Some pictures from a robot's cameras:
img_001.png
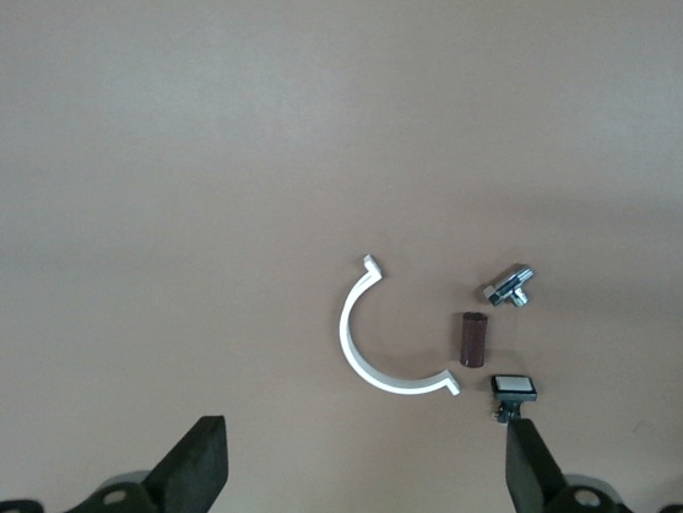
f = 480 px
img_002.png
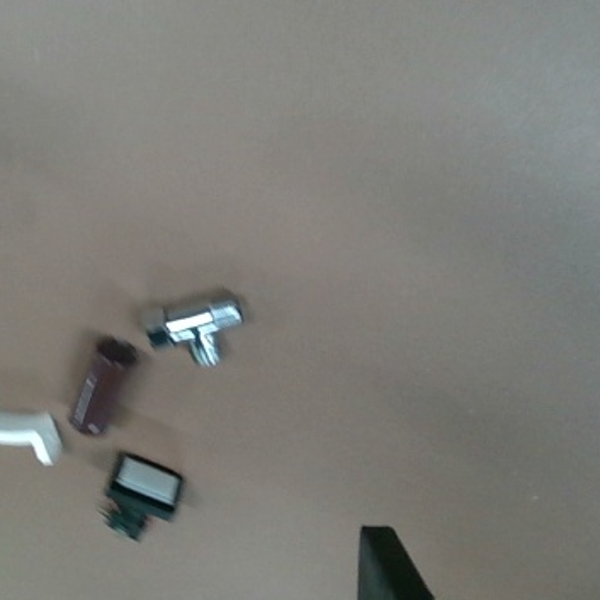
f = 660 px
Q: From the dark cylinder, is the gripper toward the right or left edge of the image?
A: Right
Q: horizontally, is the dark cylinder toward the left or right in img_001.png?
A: Right
